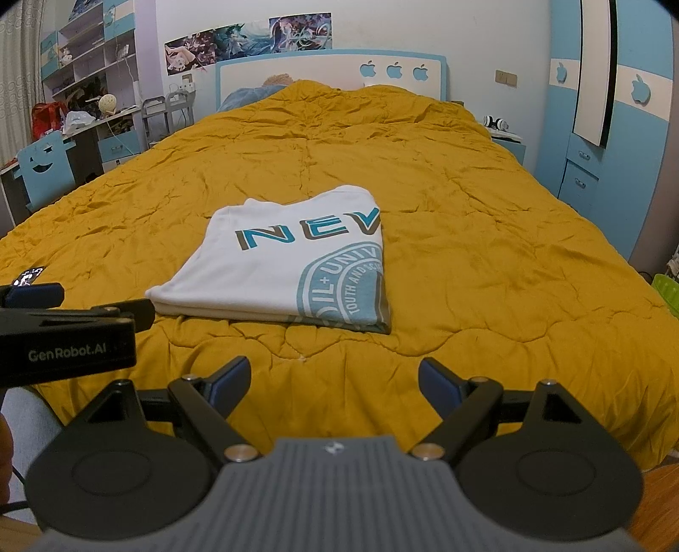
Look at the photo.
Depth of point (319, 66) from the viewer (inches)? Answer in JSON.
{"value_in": 69.4}
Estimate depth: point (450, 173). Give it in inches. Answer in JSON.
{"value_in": 28.8}
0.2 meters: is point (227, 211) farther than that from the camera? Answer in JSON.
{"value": true}
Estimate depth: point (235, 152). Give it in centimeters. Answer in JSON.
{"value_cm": 102.1}
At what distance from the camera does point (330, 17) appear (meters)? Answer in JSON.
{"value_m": 1.565}
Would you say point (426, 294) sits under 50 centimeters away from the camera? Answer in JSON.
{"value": true}
